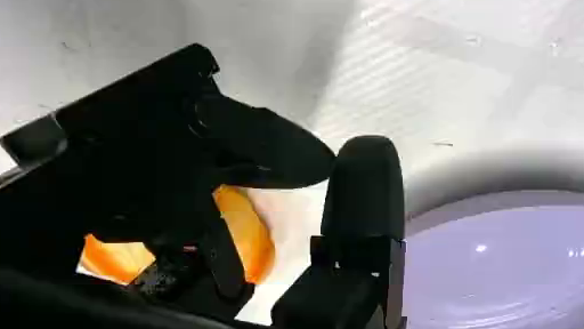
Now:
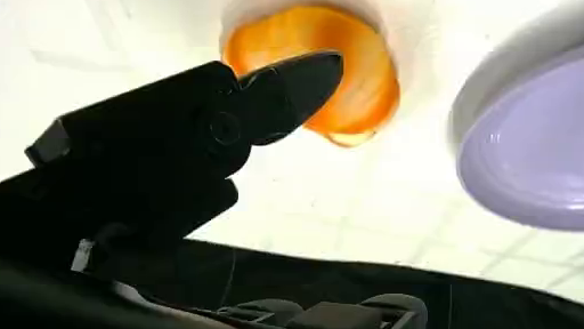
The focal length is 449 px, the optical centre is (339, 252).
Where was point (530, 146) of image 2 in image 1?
[411, 284]
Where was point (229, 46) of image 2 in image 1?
hidden
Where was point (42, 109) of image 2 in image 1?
out of view
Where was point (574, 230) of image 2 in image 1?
out of view
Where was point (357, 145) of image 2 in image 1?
hidden
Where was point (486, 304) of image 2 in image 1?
out of view
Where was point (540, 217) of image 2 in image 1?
out of view
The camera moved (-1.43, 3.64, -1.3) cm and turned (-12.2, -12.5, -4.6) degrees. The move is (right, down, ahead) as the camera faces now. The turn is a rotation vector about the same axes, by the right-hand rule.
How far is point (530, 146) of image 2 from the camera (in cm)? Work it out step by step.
In image 1: (411, 284)
Lens distortion: small
Corrected for the turn = (411, 284) rotated by (12.2, 12.5, 4.6) degrees = (519, 197)
Disparity in y = 197 − 146 = 51 px
Pixels from centre = 197 − 252 = -55 px
Depth = (focal length × move down − pixels from centre × move ahead) ÷ disparity = (449 × 3.64 − (-55) × (-1.3)) ÷ 51 = (1634.36 − 71.5) ÷ 51 = 1562.86 ÷ 51 = 30.6 cm
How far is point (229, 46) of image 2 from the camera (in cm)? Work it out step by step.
In image 1: hidden, so can't triangulate
Depth by eye ≈ 25.5 cm
